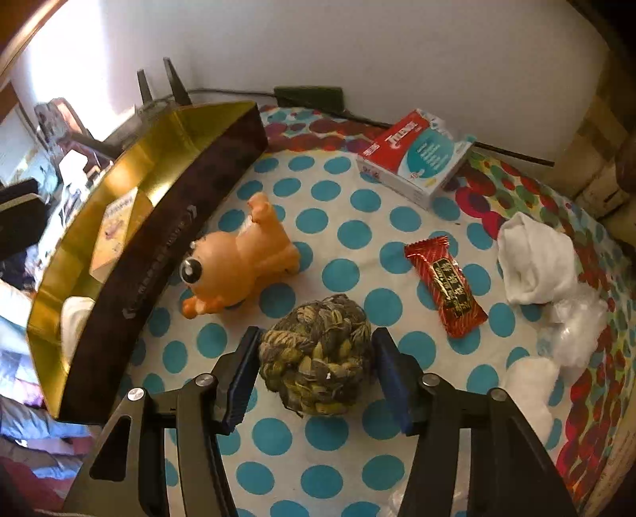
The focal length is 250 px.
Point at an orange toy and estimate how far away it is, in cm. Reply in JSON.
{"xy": [223, 266], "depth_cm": 12.4}
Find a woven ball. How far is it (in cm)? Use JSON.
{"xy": [317, 354], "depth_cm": 8.9}
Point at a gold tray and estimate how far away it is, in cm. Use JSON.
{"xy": [159, 160], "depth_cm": 24.9}
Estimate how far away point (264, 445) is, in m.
0.11
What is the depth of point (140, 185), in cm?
23.6
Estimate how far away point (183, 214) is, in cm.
16.4
